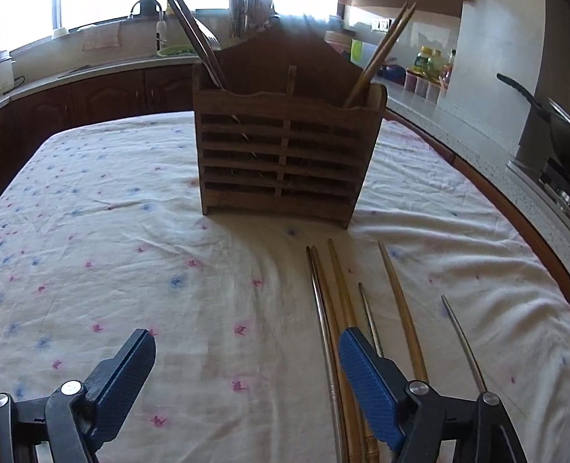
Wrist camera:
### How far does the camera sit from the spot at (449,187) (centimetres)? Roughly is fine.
It's roughly 40 centimetres from the lens.

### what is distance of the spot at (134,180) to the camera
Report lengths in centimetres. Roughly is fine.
It's 28 centimetres away.

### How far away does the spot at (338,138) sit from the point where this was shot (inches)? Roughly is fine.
That's 8 inches.

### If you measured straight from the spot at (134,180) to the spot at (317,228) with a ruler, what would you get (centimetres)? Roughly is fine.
Best guess: 21 centimetres.

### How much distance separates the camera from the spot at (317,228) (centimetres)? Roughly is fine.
Close to 26 centimetres.

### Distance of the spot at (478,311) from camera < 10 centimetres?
No

